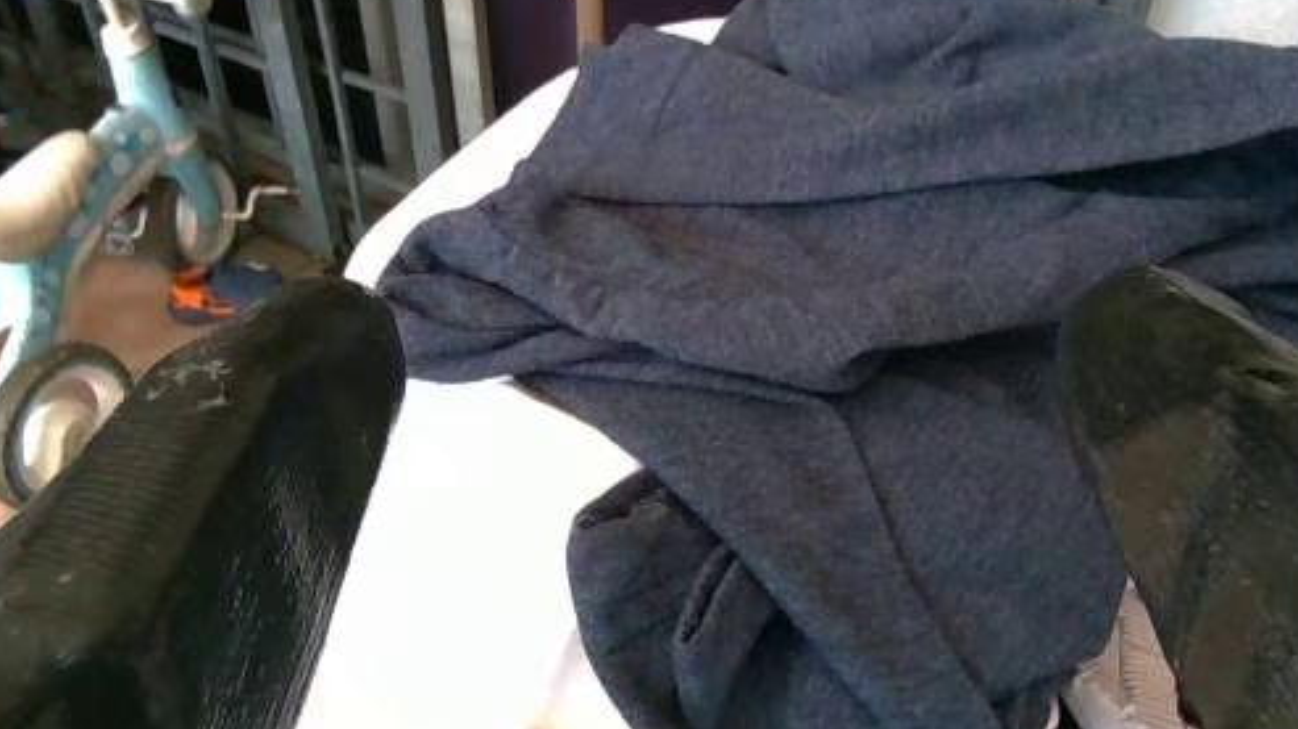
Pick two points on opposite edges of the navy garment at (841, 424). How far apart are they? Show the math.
Actual span ≈ 15.8 cm
Edge pixels: (593, 663), (1238, 43)
Span in pixels = √((1238 - 593)² + (663 - 43)²) = 895 px
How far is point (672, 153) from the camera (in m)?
0.240
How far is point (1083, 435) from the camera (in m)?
0.098
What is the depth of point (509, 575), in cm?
18.6
